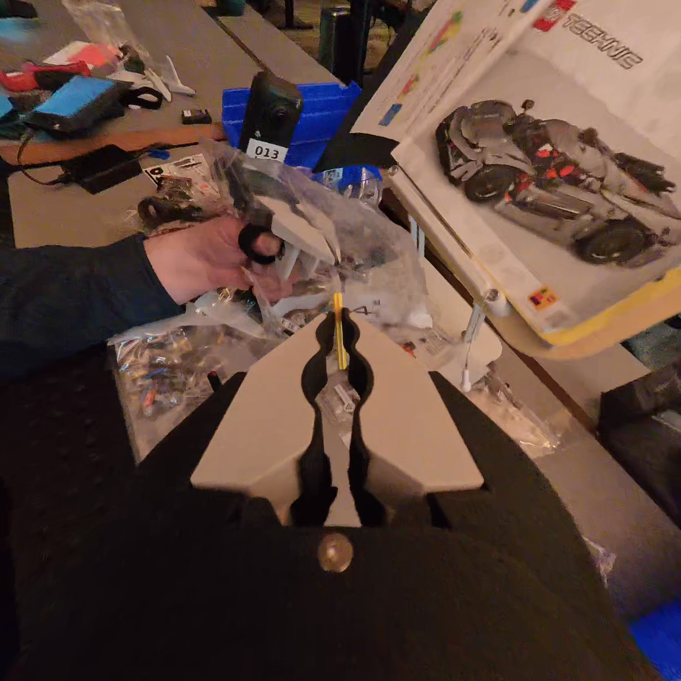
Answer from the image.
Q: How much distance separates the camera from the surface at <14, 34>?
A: ~753 mm
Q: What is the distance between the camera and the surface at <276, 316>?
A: ~387 mm
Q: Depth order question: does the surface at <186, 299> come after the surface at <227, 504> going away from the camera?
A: yes
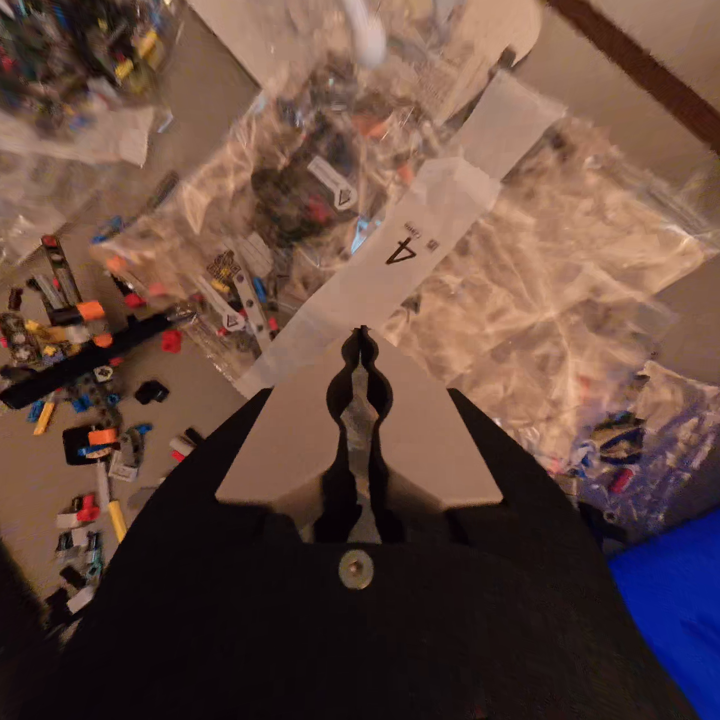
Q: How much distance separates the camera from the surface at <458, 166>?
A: ~172 mm
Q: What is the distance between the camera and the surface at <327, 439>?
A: ~78 mm
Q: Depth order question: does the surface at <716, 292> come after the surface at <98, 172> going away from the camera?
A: no
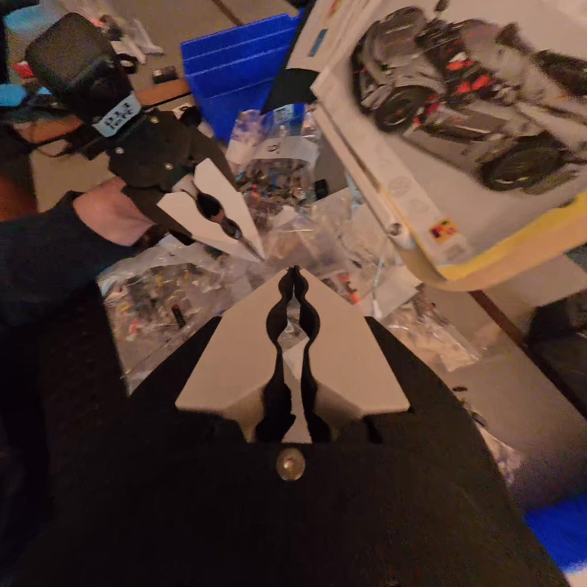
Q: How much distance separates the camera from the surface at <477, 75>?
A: ~182 mm
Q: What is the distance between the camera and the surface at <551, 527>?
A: ~236 mm
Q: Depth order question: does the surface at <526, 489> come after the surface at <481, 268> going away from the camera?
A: yes
